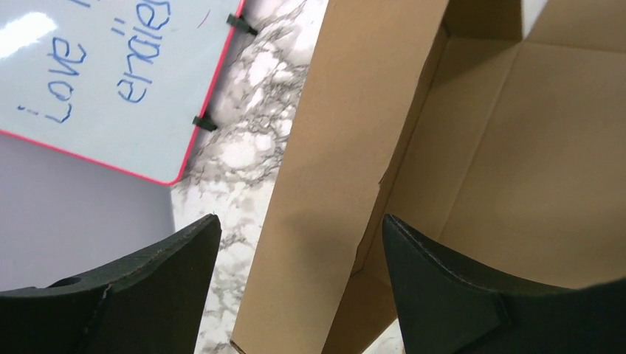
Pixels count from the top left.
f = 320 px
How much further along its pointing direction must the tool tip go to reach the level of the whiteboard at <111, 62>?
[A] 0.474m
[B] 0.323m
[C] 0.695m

B

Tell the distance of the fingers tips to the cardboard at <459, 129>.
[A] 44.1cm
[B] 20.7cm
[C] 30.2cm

B

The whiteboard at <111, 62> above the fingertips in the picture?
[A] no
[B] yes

B

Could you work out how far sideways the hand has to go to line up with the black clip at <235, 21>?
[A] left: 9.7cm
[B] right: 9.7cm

A

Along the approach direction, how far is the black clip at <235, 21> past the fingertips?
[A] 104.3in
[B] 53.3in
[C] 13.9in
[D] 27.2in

C

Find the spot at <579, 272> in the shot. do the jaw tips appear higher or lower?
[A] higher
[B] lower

A

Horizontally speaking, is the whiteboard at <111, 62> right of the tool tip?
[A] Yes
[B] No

B

